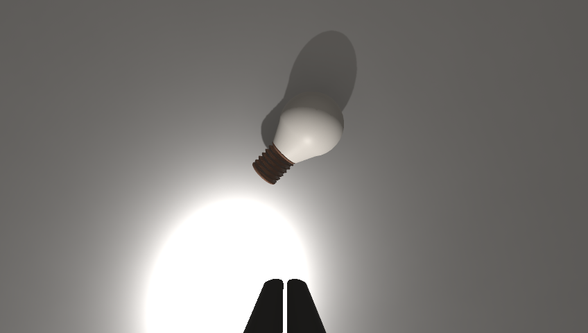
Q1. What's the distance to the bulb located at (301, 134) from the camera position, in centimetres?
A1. ~29.3 centimeters

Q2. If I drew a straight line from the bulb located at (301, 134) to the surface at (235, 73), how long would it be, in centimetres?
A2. ~8.3 centimeters

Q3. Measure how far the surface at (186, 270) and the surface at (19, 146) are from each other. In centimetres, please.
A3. ~18.2 centimeters

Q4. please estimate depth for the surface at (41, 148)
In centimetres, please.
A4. ~34.4 centimeters

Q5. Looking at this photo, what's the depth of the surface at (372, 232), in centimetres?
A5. ~37.2 centimeters

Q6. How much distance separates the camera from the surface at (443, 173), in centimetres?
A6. ~35.6 centimeters

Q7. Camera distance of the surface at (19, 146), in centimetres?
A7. ~34.3 centimeters

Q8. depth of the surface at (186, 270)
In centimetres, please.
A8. ~38.1 centimeters

